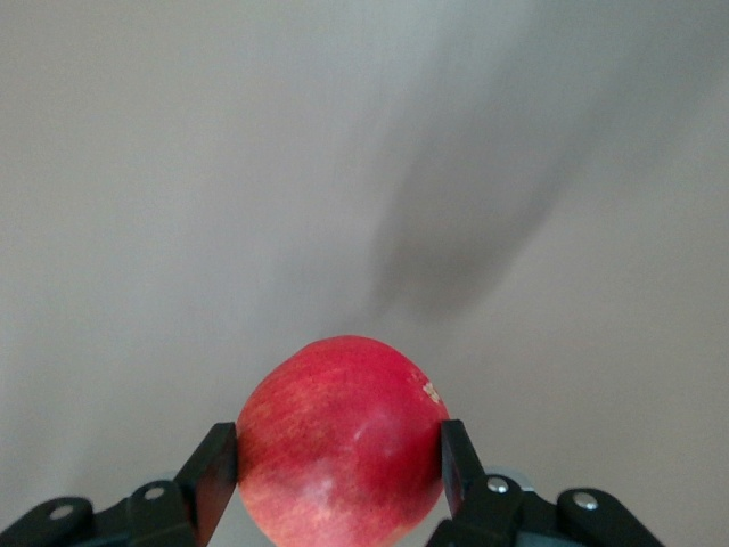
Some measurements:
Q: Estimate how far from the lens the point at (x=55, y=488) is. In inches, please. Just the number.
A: 13.8
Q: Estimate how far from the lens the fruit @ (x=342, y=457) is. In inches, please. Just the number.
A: 4.9
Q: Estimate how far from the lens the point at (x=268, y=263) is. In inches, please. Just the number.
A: 11.1
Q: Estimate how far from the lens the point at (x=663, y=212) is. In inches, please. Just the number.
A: 9.8
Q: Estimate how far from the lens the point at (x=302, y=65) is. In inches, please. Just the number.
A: 9.6
